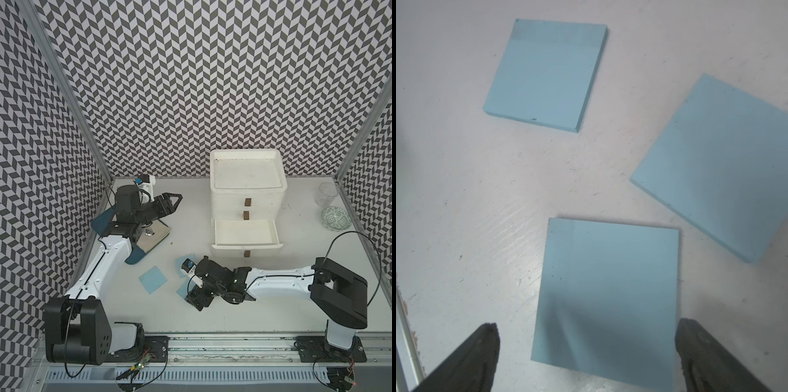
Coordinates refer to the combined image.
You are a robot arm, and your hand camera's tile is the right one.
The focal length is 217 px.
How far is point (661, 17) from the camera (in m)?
0.16
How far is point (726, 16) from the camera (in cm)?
14.6
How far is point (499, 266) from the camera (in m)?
0.15
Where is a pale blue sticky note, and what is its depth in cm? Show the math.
Position in the image: (608, 298)
Edges: (538, 299), (679, 311)
Span in the image = sqrt((679 - 538)**2 + (311 - 299)**2) = 142 px
True span ~ 7.9 cm
Depth = focal length * true span / span in the image = 217 * 7.9 / 142 = 12.1 cm
